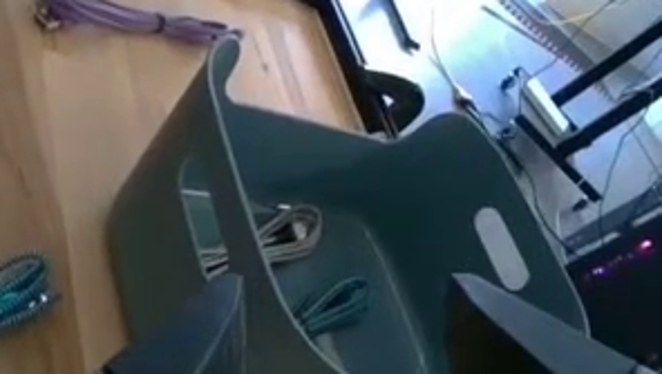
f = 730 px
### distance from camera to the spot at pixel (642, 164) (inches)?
Roughly 136.8 in from the viewpoint.

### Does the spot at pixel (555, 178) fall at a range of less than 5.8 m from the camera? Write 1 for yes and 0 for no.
1

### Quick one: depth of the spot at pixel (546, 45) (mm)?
It's about 4116 mm away.

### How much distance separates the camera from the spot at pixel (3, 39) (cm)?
About 40.1 cm.

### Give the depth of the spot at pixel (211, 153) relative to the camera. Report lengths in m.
0.306 m from the camera.

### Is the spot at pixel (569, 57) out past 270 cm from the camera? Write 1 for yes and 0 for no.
1

